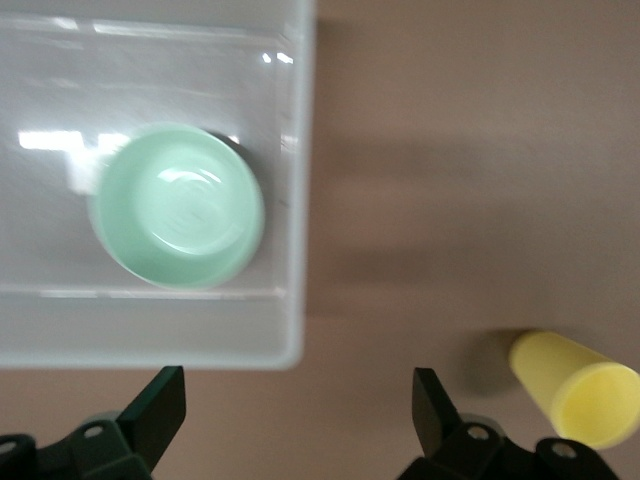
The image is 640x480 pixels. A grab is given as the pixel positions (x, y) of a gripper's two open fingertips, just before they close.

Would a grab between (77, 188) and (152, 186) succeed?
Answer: Yes

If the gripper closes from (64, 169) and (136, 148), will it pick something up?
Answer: No

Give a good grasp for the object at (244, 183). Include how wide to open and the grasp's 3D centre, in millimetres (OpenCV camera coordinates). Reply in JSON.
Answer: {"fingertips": [[94, 249], [163, 231]], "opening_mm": 60, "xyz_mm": [-160, -3, 318]}

